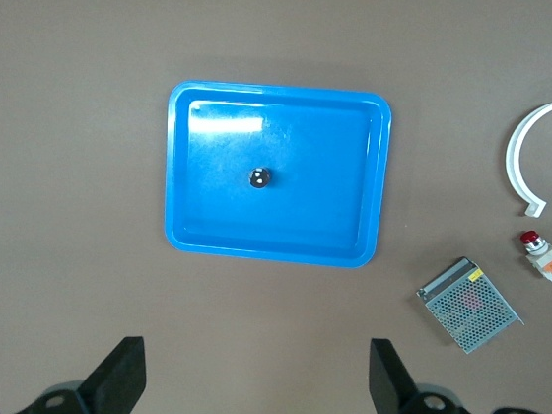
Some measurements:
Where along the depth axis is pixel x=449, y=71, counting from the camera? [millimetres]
Close to 571 millimetres.
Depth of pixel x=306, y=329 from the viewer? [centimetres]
Around 64.9 centimetres.
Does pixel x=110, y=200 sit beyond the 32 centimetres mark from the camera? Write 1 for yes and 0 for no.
1
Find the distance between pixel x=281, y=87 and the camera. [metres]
It's roughly 0.567 metres from the lens.
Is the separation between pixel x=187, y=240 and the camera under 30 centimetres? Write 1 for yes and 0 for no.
0
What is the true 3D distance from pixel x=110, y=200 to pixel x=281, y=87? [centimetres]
It's about 33.9 centimetres.
